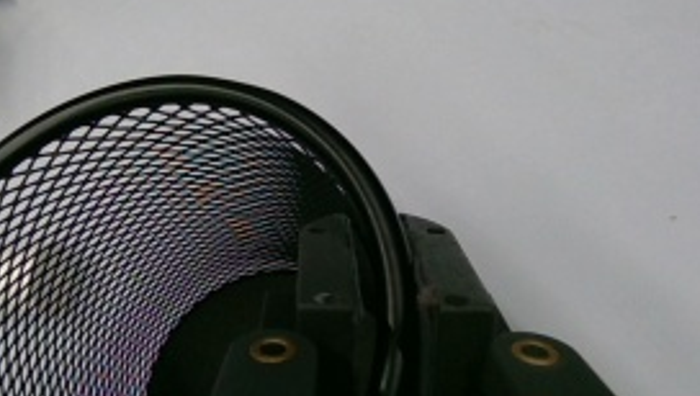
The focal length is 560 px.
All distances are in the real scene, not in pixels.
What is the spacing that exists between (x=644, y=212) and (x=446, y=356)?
0.157 metres

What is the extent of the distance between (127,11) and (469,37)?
0.162m

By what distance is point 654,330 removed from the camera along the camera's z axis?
0.182m

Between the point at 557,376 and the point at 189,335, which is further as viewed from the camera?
the point at 189,335

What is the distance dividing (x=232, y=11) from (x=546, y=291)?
0.603ft

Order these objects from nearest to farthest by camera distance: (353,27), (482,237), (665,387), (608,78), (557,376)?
(557,376)
(665,387)
(482,237)
(608,78)
(353,27)

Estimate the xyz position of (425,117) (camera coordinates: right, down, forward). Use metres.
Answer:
(0.030, -0.032, 0.228)

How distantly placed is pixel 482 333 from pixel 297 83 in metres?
0.182

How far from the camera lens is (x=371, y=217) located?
9.4 cm

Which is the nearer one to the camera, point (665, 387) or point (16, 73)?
point (665, 387)

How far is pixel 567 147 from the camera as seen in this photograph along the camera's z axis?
21.7 centimetres

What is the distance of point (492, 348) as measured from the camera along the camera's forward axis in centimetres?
7.2

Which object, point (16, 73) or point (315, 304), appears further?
point (16, 73)

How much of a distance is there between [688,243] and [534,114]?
0.071 metres

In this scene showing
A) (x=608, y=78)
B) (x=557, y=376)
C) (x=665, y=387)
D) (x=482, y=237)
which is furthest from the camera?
(x=608, y=78)

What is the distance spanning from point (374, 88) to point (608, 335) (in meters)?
0.127

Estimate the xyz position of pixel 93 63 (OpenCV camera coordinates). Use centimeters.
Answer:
(-11.9, -6.3, 25.4)

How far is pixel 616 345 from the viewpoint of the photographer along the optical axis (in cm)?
18.0

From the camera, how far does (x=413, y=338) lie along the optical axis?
0.084m

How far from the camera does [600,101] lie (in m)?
0.226

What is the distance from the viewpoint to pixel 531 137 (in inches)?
8.67

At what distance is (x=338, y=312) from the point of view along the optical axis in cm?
7.5

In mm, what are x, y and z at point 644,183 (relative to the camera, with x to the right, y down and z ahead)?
(105, -5, 207)
